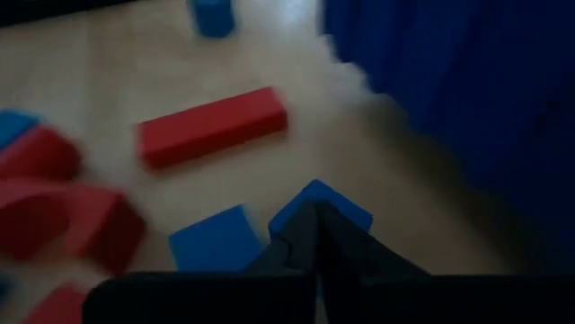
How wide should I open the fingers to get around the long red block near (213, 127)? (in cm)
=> 2.9
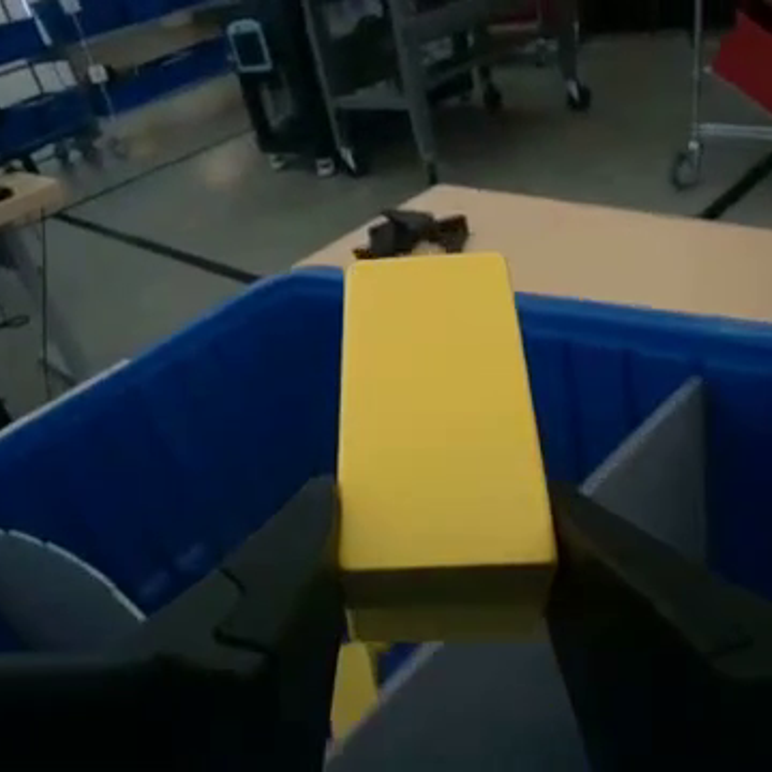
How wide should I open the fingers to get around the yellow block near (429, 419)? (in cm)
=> 2.8
